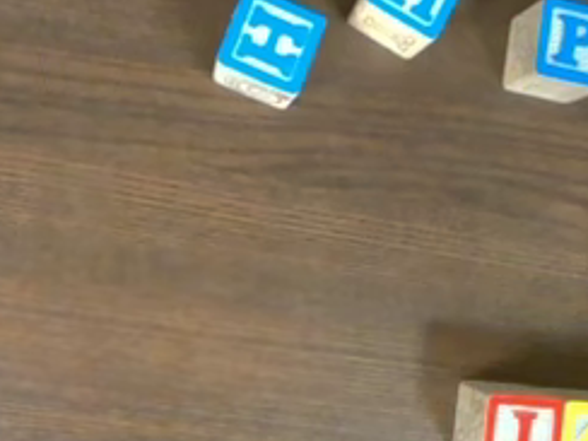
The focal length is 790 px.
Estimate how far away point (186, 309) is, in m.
0.289
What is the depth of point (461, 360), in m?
0.310
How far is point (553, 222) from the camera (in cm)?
32.0
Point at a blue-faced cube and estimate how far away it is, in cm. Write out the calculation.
Position in the image: (266, 56)
Edge pixels: (250, 95), (289, 1)
Apparent span = √((289 − 250)² + (95 − 1)²) = 102 px
Real span ≈ 3.5 cm
Distance from the camera = focal length × real span ÷ apparent span = 790 × 3.5 ÷ 102 = 27.1 cm
